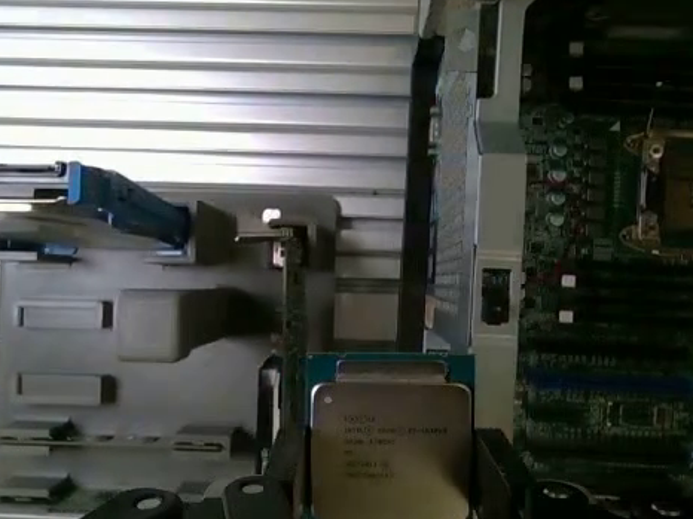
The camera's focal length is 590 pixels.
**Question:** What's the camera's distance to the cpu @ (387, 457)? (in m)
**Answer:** 0.139 m

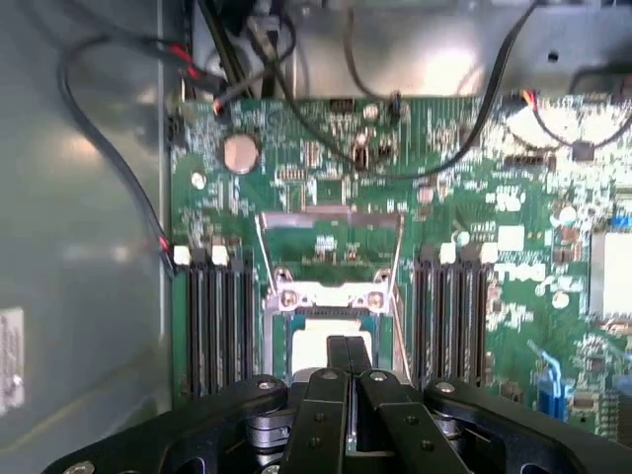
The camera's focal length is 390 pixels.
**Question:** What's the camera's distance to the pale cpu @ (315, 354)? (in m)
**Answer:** 0.209 m

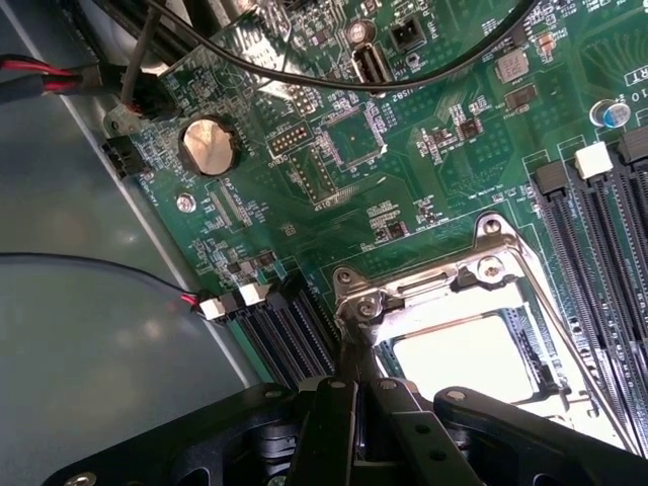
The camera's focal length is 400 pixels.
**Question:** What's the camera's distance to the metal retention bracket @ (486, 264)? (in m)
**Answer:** 0.134 m

